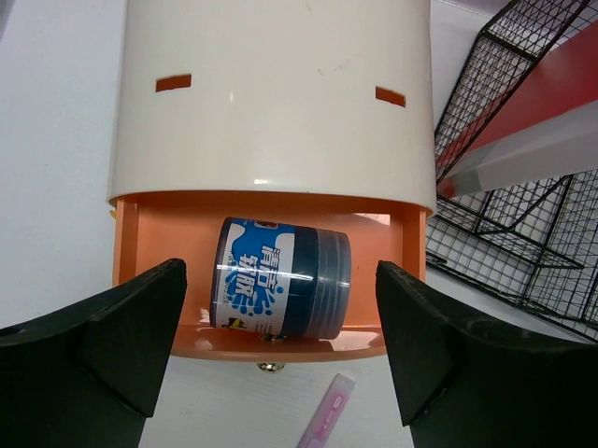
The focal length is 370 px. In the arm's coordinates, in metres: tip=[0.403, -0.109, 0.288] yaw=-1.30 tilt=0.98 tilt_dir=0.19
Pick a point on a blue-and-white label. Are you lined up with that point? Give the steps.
Blue-and-white label: at (280, 289)
Spot straight below the gripper: (273, 267)
Offset right in the image ≈ 0.004 m
Offset up in the image ≈ -0.012 m
Image right, in the arm's axes = (cos(yaw), sin(yaw)) = (cos(-1.30), sin(-1.30)) = (0.267, -0.964)
Image up, in the arm's axes = (-sin(yaw), cos(yaw)) = (0.964, 0.267)
Move = offset right * image right + offset up * image up = 0.004 * (0.267, -0.964) + (-0.012) * (0.964, 0.267) = (-0.011, -0.007) m
Target = tip + move = (0.403, -0.109) + (-0.011, -0.007) = (0.392, -0.116) m
Distance to move = sqrt((-0.011)^2 + (-0.007)^2) = 0.013 m
Lined up (within 0.02 m)? 0.013 < 0.02, so yes
